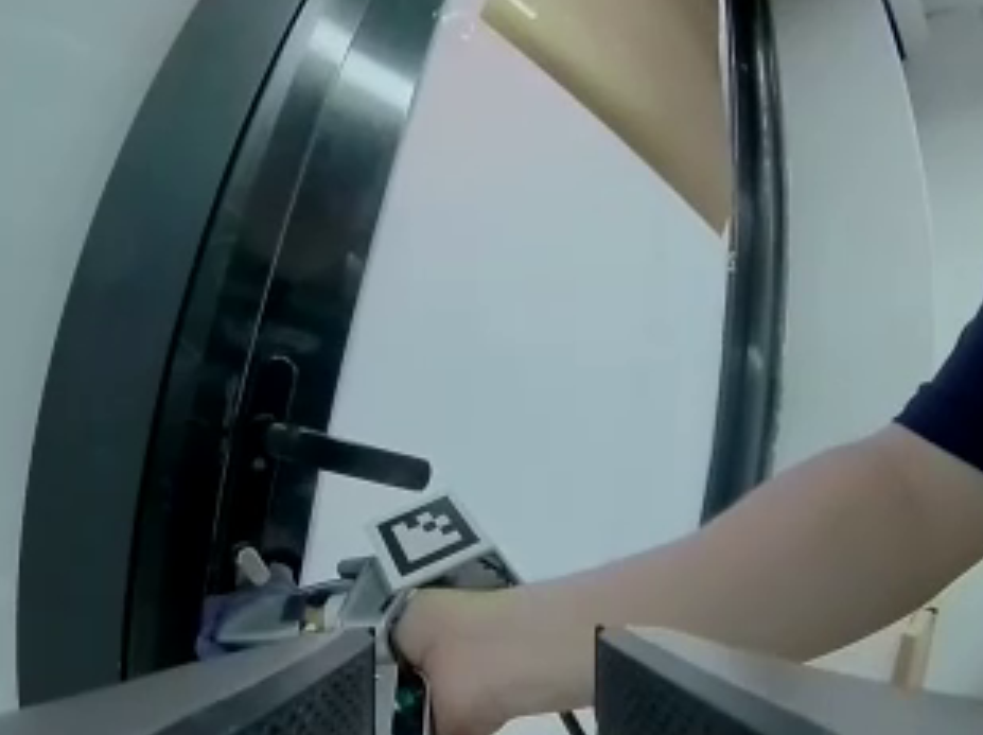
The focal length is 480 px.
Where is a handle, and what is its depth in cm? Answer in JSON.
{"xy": [348, 462], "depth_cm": 30.4}
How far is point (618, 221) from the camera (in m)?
0.576
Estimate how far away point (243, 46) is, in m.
0.247
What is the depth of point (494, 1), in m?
0.428
